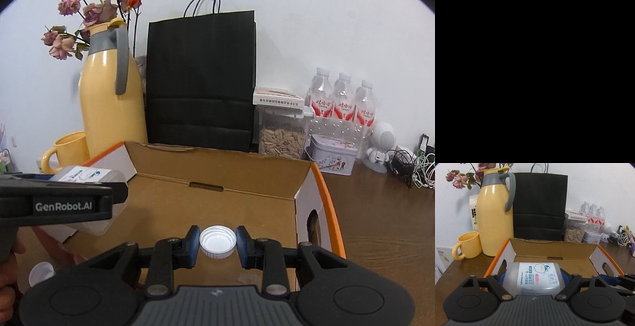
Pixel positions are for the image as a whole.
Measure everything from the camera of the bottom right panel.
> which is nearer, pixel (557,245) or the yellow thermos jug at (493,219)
yellow thermos jug at (493,219)
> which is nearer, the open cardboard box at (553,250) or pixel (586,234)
open cardboard box at (553,250)
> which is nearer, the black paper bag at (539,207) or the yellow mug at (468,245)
yellow mug
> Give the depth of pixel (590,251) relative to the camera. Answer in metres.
0.313
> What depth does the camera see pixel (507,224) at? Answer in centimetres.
29.8
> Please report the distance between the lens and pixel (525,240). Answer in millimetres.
299
